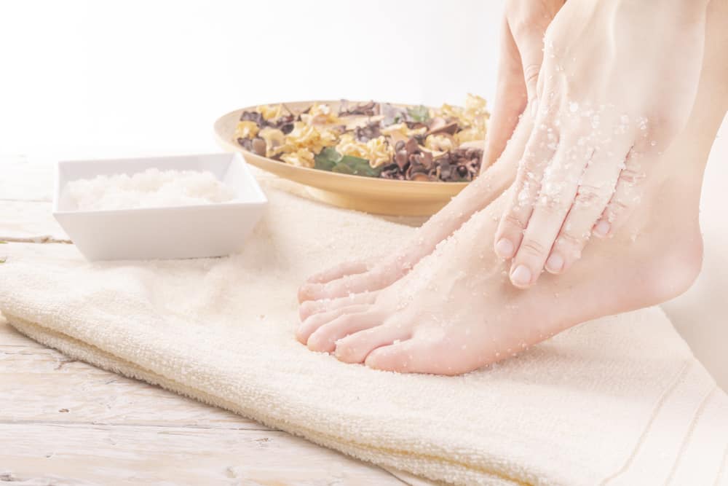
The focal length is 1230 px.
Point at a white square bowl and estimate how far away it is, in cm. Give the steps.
Pixel: (162, 220)
Opposite edges: (54, 216), (264, 208)
Span in pixels = √((264 − 54)² + (216 − 208)²) = 210 px
True span ≈ 13.0 cm
Distance = focal length × true span ÷ span in pixels = 1230 × 13.0 ÷ 210 = 76.1 cm
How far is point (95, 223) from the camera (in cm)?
73.4
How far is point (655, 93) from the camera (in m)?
0.62
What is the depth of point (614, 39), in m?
0.62
